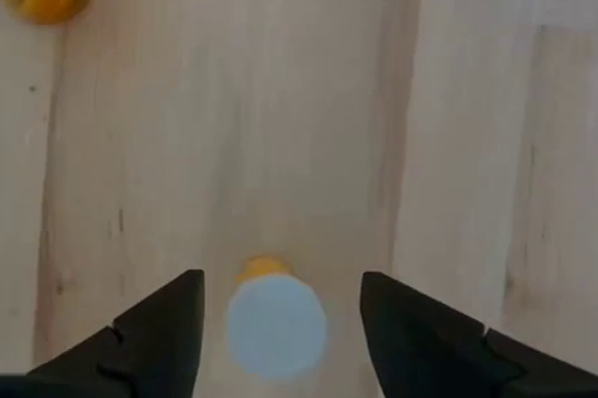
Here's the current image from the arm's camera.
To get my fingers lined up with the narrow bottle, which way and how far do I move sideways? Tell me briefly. Looks like 0.3 centimetres left.
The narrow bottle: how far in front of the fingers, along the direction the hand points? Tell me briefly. 0.7 centimetres.
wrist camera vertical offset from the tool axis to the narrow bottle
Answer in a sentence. You need 1.4 centimetres down.
